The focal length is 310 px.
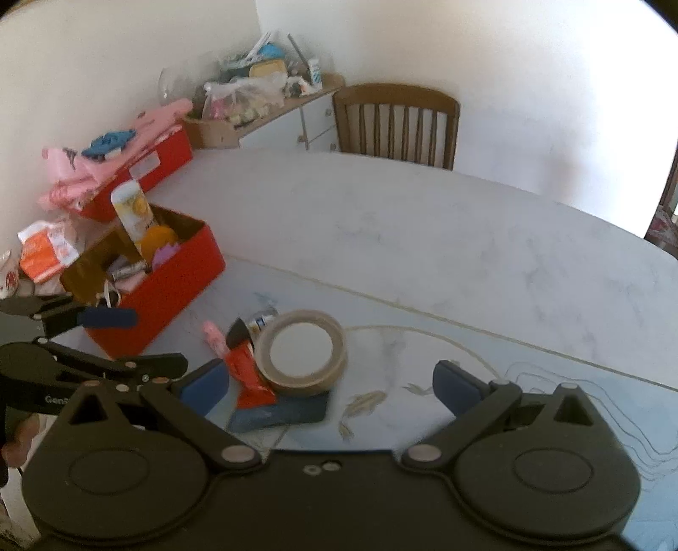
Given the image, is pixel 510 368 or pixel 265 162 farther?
pixel 265 162

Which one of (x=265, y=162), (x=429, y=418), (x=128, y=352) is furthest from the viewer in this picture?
(x=265, y=162)

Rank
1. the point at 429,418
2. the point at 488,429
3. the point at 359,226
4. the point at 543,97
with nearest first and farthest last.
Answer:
the point at 488,429 < the point at 429,418 < the point at 359,226 < the point at 543,97

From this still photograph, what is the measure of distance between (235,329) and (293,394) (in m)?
0.07

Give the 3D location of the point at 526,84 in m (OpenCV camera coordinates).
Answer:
(0.623, -0.655, 0.703)

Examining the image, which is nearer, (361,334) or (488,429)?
(488,429)

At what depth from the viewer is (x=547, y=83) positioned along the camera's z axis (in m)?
0.66

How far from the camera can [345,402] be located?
23.9 cm

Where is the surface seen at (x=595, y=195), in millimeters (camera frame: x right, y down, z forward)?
(955, -341, 804)

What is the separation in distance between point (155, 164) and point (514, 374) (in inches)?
29.17

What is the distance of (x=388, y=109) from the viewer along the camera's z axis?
970 mm

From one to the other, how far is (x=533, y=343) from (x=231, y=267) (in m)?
0.34

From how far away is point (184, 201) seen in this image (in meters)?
0.52

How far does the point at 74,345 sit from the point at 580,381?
57.2cm

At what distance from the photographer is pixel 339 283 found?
329mm

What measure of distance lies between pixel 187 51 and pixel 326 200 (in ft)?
2.72

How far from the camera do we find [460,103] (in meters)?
0.87

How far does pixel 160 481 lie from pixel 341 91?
1.16 metres

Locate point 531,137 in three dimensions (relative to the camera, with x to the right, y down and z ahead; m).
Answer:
(0.676, -0.516, 0.819)

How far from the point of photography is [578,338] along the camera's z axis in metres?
0.24

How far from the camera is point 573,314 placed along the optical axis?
0.26 m

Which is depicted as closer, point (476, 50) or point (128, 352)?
point (128, 352)

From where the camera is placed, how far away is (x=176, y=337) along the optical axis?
0.30m
